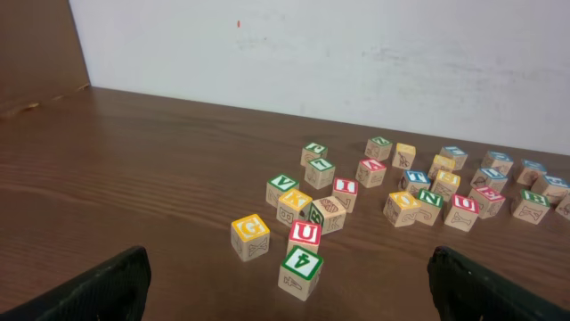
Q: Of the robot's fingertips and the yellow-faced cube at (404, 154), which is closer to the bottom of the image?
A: the robot's fingertips
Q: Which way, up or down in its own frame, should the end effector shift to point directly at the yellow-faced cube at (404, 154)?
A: down
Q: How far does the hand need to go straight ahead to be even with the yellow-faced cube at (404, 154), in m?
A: 0.349 metres
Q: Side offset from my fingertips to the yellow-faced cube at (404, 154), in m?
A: right: 0.188 metres
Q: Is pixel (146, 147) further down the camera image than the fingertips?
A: no
